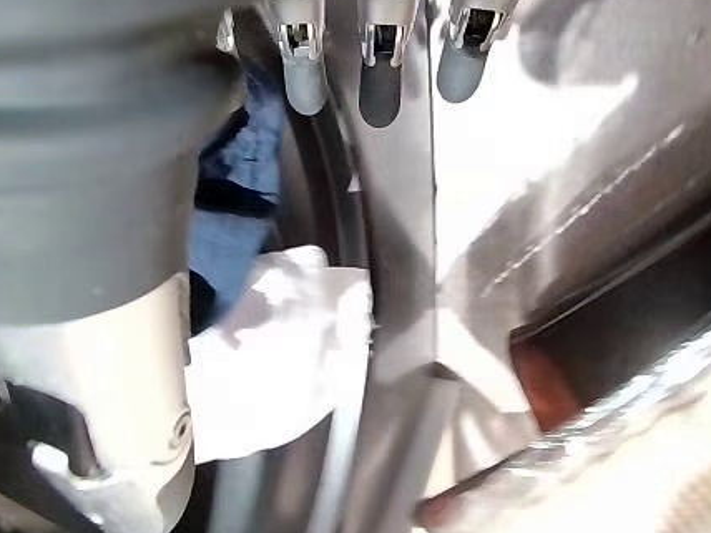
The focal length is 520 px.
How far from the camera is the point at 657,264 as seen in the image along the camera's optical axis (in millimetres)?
615

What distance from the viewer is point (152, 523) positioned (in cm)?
11.4

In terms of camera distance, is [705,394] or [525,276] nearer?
[705,394]

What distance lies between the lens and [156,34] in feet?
0.16

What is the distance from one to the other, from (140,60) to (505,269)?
61.6 centimetres

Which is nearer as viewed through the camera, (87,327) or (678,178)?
(87,327)

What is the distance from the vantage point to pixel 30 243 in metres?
0.06

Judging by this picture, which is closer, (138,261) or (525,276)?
(138,261)

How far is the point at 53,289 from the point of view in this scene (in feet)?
0.21

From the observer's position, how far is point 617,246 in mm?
617

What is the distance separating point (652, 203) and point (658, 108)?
10.8cm

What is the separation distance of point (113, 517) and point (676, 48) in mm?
550

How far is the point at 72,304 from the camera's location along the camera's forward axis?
0.219 feet

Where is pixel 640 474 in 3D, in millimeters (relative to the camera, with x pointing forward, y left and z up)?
(201, -101, -74)

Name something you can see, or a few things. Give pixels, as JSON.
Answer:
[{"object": "white cloth", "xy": [278, 352]}, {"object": "blue cloth", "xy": [226, 234]}]

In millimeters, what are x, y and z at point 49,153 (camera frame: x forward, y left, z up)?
(50, 31, 11)

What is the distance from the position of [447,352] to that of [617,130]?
34.0 centimetres

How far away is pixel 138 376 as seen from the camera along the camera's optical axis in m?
0.09
